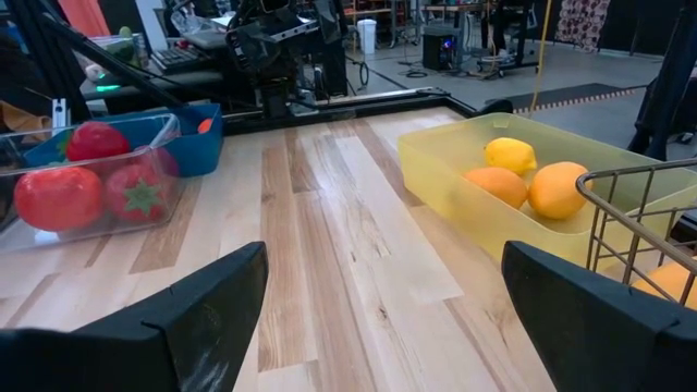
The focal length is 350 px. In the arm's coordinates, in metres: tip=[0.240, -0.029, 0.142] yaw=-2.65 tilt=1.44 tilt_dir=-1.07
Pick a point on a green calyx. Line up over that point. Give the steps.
Green calyx: at (142, 195)
Where the gripper would land: below the image
Gap right in the image ≈ -0.268 m
Gap up in the image ≈ 0.271 m
Image right, in the arm's axes = (cos(yaw), sin(yaw)) = (cos(-2.65), sin(-2.65)) = (-0.882, -0.472)
Image up, in the arm's axes = (-sin(yaw), cos(yaw)) = (0.472, -0.882)
Move = gap right · image right + gap up · image up = -0.268 · (-0.882, -0.472) + 0.271 · (0.472, -0.882) = (0.364, -0.113) m
Goal = tip + move = (0.240, -0.029) + (0.364, -0.113) = (0.604, -0.142) m
Distance to move = √(0.364² + (-0.113)²) = 0.381 m
Lined up to begin with (within 0.02 m)? 0.381 ≥ 0.02, so no
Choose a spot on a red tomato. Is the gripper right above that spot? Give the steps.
Red tomato: at (59, 203)
Where the gripper would land: below the image
Gap right in the image ≈ -0.347 m
Gap up in the image ≈ 0.250 m
Image right, in the arm's axes = (cos(yaw), sin(yaw)) = (cos(-2.65), sin(-2.65)) = (-0.882, -0.472)
Image up, in the arm's axes = (-sin(yaw), cos(yaw)) = (0.472, -0.882)
Move = gap right · image right + gap up · image up = -0.347 · (-0.882, -0.472) + 0.250 · (0.472, -0.882) = (0.424, -0.057) m
Goal = tip + move = (0.240, -0.029) + (0.424, -0.057) = (0.664, -0.086) m
Distance to move = √(0.424² + (-0.057)²) = 0.428 m
Lined up (within 0.02 m)? 0.428 ≥ 0.02, so no
